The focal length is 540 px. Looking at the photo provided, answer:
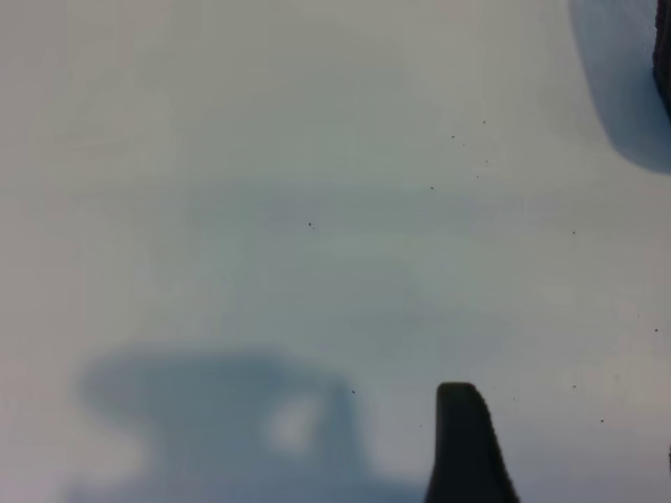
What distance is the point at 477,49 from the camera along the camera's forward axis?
44.8cm

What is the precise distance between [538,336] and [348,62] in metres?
0.256

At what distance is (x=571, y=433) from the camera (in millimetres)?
302

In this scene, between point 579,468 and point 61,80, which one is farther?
point 61,80

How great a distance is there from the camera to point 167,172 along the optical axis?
1.256ft

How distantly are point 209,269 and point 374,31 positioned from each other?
0.249 meters

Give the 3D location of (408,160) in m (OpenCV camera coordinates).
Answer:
(0.048, -0.056, 0.392)

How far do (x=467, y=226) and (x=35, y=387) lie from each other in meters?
0.280

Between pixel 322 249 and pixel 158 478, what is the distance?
6.31 inches

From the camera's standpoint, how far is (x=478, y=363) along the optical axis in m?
0.320

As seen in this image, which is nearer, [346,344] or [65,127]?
[346,344]

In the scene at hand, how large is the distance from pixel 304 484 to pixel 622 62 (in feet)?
1.314

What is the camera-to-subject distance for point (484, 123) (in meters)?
0.410

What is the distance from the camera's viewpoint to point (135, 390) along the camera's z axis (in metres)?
0.309

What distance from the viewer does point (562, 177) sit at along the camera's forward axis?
1.270ft

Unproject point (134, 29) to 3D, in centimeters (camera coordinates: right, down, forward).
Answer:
(-17.1, -17.2, 45.1)

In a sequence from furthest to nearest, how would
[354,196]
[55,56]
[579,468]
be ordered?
1. [55,56]
2. [354,196]
3. [579,468]

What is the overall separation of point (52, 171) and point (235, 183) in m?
0.128

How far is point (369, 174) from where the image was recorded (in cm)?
38.6

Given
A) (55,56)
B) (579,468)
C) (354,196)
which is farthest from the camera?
(55,56)

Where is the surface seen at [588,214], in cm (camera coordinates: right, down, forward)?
(16.9, -1.6, 37.3)

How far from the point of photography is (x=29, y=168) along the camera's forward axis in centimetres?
38.3
